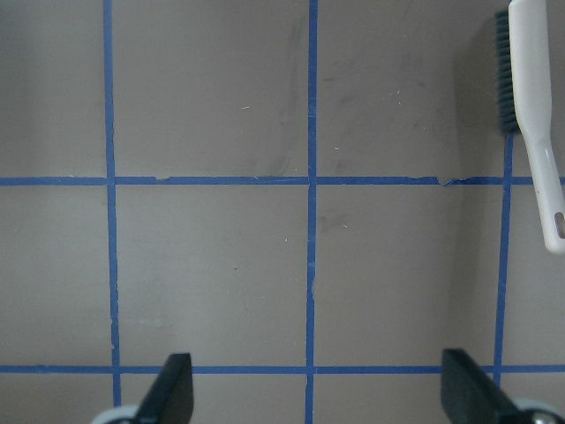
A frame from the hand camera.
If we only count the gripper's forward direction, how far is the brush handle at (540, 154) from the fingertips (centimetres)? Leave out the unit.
28.9
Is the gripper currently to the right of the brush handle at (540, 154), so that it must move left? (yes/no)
no
